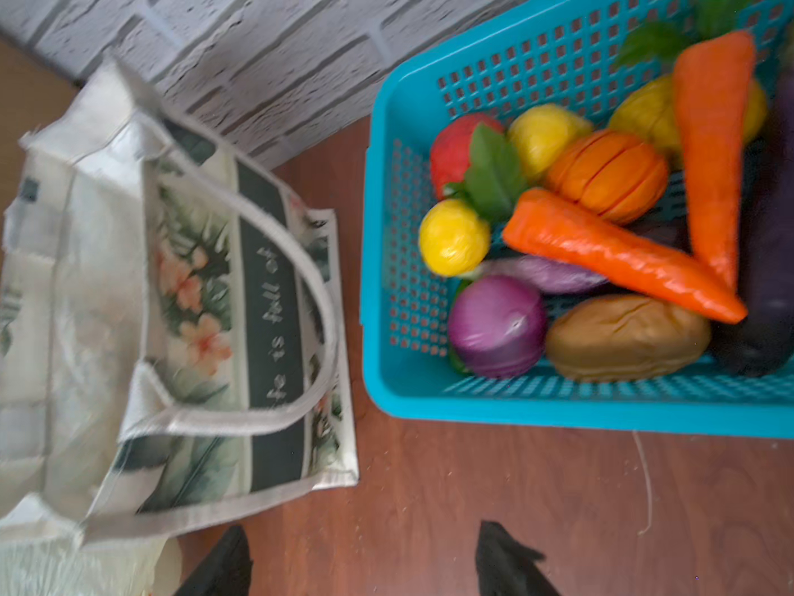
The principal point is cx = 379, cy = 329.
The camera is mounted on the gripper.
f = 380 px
Determine the vector, in centimetres, from the camera's origin to the cream canvas tote, with components along x right, y down, z forward.
Answer: -21.3, -2.8, 32.0
Provide the 3D position vector of the eggplant in the camera's frame, axes x right, y down, z forward, in centimetres.
Answer: 23.3, -4.8, 20.6
